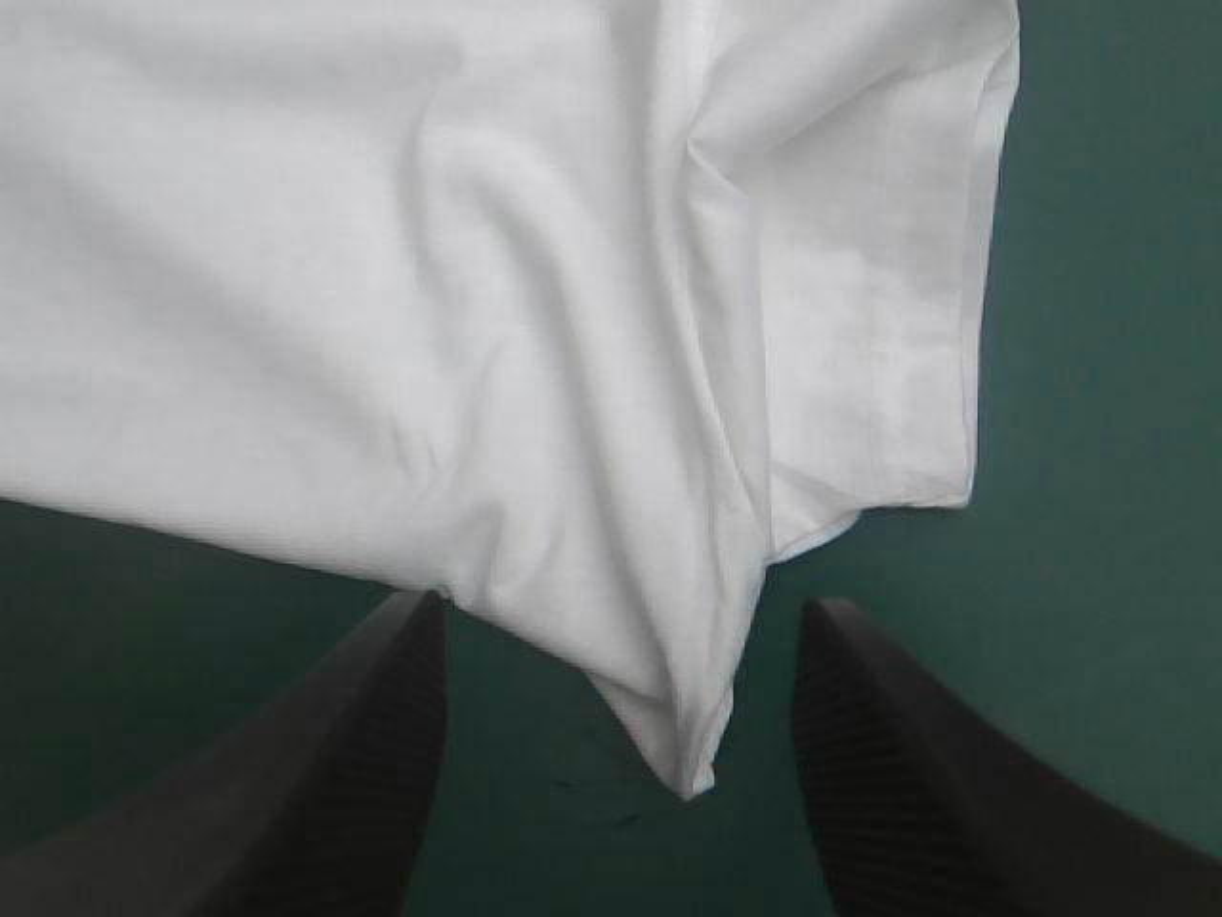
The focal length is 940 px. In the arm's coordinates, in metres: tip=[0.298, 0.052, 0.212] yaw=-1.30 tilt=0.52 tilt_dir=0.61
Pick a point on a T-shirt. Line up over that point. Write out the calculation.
T-shirt: pixel (678, 726)
Where the gripper would land: (697, 604)
Gap right in the image ≈ -0.004 m
Gap up in the image ≈ -0.031 m
Image right, in the arm's axes = (cos(yaw), sin(yaw)) = (cos(-1.30), sin(-1.30)) = (0.267, -0.964)
Image up, in the arm's axes = (-sin(yaw), cos(yaw)) = (0.964, 0.267)
Move = gap right × image right + gap up × image up = -0.004 × (0.267, -0.964) + (-0.031) × (0.964, 0.267) = (-0.031, -0.004) m
Goal = tip + move = (0.298, 0.052) + (-0.031, -0.004) = (0.267, 0.048) m
Distance to move = √((-0.031)² + (-0.004)²) = 0.031 m
Already lined up (within 0.02 m)? 0.031 ≥ 0.02, so no
